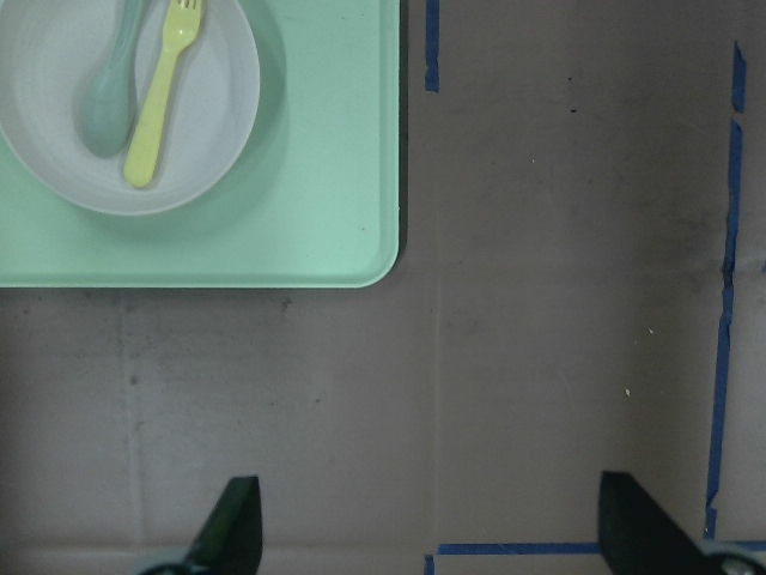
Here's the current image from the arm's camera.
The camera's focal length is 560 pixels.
Q1. Assuming x increases rightward, does the fork at (x=182, y=26) have a larger x-coordinate than the image's centre pixel?
Options: yes | no
A1. no

Q2. If someone wants to set a spoon beside the fork at (x=182, y=26) on the side opposite the gripper, which side, left or right, in the camera's view should they use?
Options: left | right
A2. left

